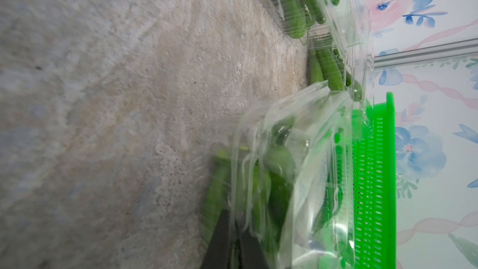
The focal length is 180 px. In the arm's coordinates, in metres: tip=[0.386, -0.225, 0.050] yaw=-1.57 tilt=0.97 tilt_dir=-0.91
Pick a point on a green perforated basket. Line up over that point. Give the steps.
Green perforated basket: at (372, 149)
Where the gripper would land: (194, 198)
Gap right in the image ≈ 0.314 m
Gap up in the image ≈ 0.005 m
Image right, in the arm's axes = (cos(yaw), sin(yaw)) = (cos(-1.57), sin(-1.57)) = (0.001, -1.000)
Image up, in the arm's axes = (-sin(yaw), cos(yaw)) = (1.000, 0.001)
Move = gap right × image right + gap up × image up = 0.314 × (0.001, -1.000) + 0.005 × (1.000, 0.001) = (0.005, -0.314) m
New position = tip + move = (0.386, -0.225) + (0.005, -0.314) = (0.391, -0.539) m
Distance to move = √(0.005² + (-0.314)²) = 0.314 m
Already lined up (within 0.02 m)? 0.314 ≥ 0.02, so no
